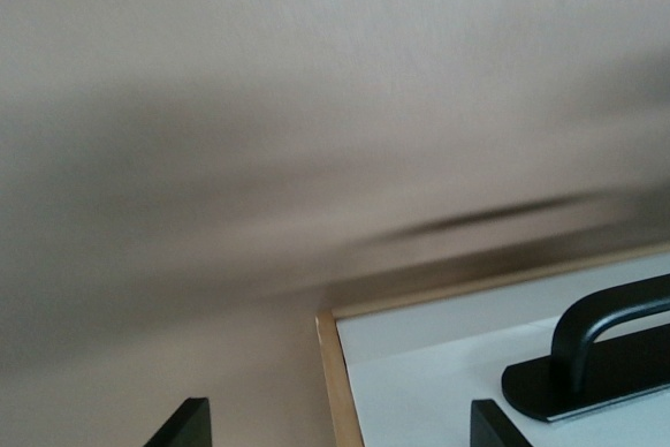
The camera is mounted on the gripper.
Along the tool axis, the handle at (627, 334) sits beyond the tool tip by 8.3 centimeters.
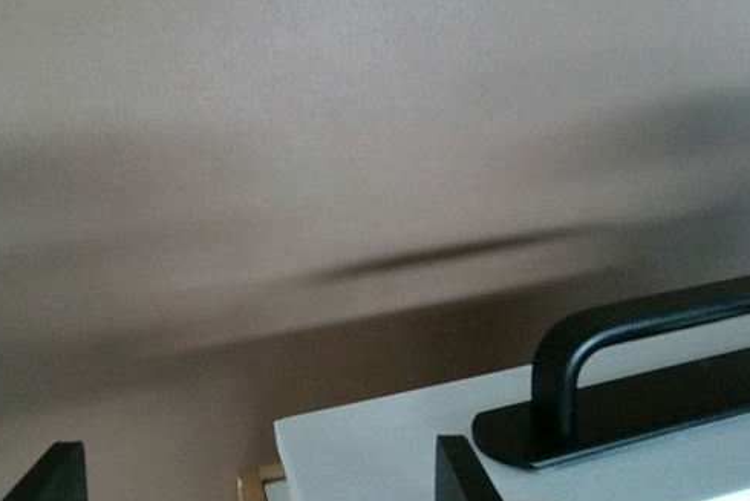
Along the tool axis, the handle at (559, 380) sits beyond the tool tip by 1.4 centimeters.
